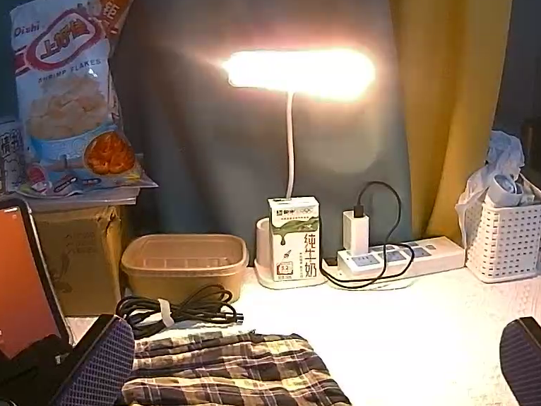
**With pixel columns counted from the left edge, is the power strip's column minus the centre column positive or negative?**
positive

**To carry the lamp over to the power strip, should the arm head toward the left side of the frame?**
no

**Reading the photo right to left like a line of Arabic text, do you come to the tan tub at <183, 263> before or after the photo's centre?**
after

**In a top-to-bottom list of what's in the photo, would the power strip be placed after the lamp?**
yes

